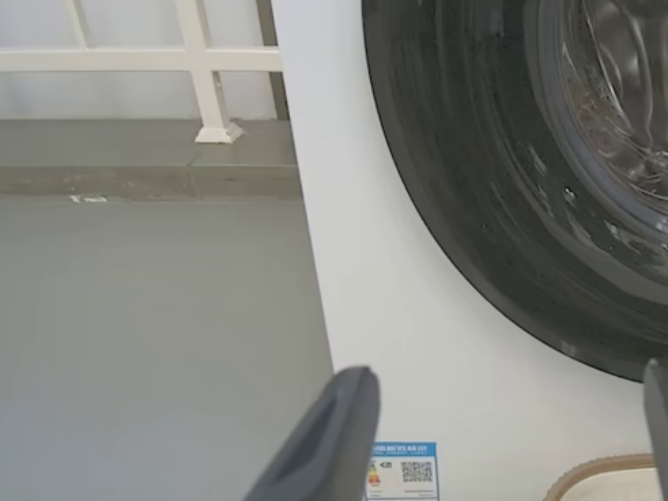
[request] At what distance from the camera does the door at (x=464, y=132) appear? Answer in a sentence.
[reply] The door at (x=464, y=132) is at a depth of 38.2 centimetres.
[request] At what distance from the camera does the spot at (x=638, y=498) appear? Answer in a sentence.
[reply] The spot at (x=638, y=498) is at a depth of 50.5 centimetres.
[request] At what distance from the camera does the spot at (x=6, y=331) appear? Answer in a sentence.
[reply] The spot at (x=6, y=331) is at a depth of 100.5 centimetres.
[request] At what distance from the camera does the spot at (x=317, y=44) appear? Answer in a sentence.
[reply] The spot at (x=317, y=44) is at a depth of 39.7 centimetres.
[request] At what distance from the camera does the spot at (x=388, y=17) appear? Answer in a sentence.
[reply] The spot at (x=388, y=17) is at a depth of 35.6 centimetres.
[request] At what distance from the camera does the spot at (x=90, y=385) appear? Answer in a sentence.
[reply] The spot at (x=90, y=385) is at a depth of 88.6 centimetres.
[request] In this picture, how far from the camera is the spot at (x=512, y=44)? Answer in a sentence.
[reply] Measured from the camera, the spot at (x=512, y=44) is 37.2 centimetres away.
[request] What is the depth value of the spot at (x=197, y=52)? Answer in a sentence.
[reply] Relative to the camera, the spot at (x=197, y=52) sits at a depth of 125.4 centimetres.
